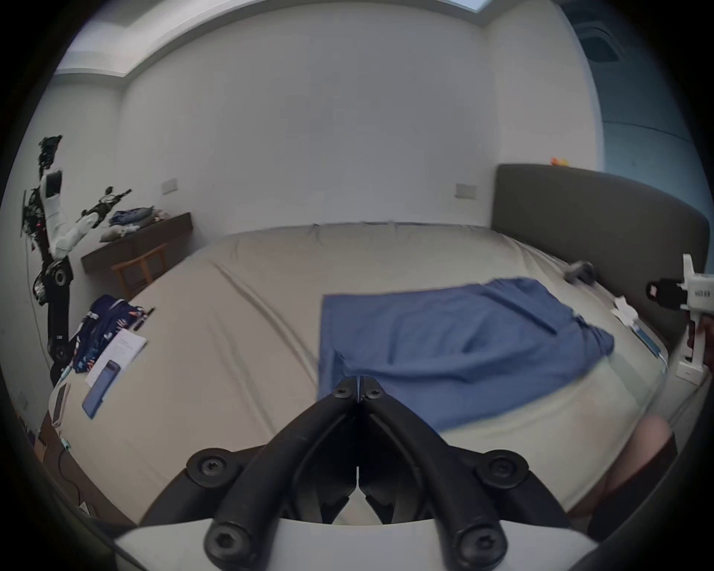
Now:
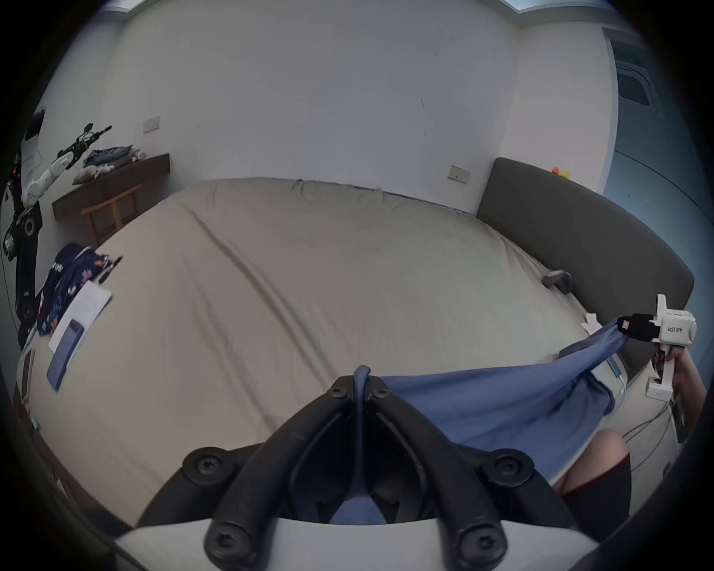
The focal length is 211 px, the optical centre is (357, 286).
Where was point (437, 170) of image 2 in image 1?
[442, 191]
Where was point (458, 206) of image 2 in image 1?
[471, 222]
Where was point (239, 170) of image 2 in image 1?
[257, 223]
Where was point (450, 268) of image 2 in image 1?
[464, 285]
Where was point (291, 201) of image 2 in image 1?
[307, 246]
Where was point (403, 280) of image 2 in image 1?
[415, 304]
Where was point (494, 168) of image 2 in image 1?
[498, 177]
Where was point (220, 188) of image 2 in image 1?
[241, 241]
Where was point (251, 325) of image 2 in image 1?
[270, 358]
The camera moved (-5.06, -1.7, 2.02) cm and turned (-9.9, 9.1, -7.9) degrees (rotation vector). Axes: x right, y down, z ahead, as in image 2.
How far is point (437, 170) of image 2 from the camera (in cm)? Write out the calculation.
In image 1: (442, 191)
Lens distortion: too large to triangulate
Depth by eye ≈ 121.6 cm
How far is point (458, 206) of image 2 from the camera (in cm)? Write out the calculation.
In image 1: (471, 222)
Lens distortion: too large to triangulate
Depth by eye ≈ 139.2 cm
